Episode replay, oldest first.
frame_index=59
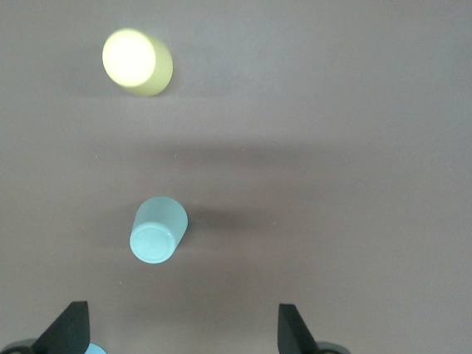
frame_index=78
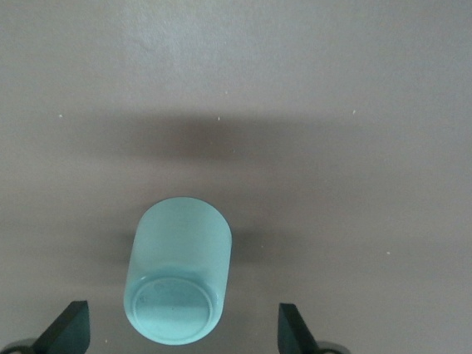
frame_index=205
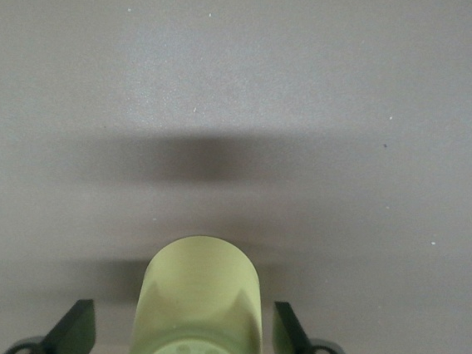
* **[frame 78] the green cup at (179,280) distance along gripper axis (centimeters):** 1.2
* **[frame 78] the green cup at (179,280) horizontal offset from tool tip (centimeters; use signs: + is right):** -0.4
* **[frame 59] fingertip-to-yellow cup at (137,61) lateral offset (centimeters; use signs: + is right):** -6.1
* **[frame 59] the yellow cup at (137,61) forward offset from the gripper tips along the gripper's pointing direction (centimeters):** 19.1
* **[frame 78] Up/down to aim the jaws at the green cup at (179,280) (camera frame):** up
